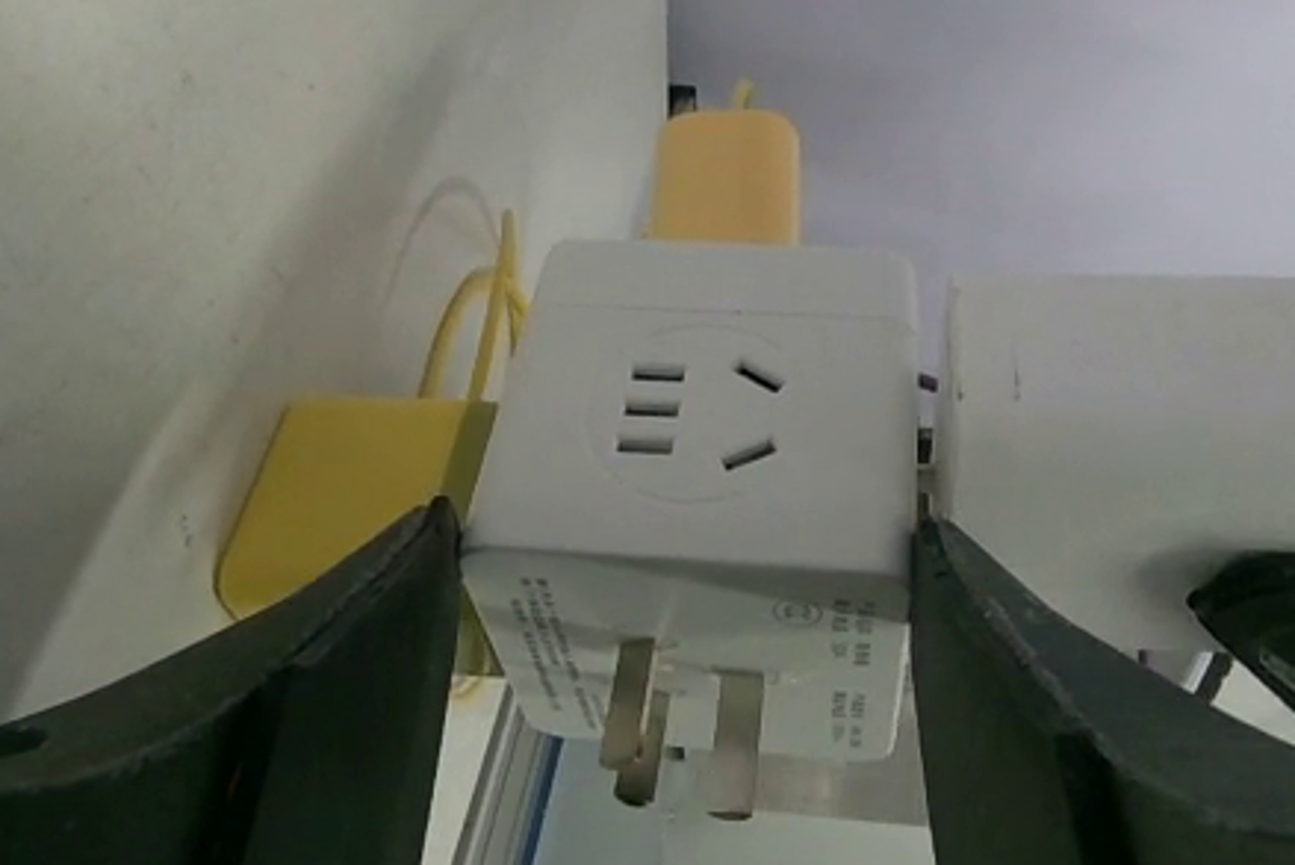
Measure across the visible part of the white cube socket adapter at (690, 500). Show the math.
Actual size: about 7.4 cm
Opposite edges: (677, 745), (705, 247)
Size in the image = sqrt((705 - 677)^2 + (745 - 247)^2) = 499 px
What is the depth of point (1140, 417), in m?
0.137
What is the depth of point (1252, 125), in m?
0.680
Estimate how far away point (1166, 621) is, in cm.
15.6
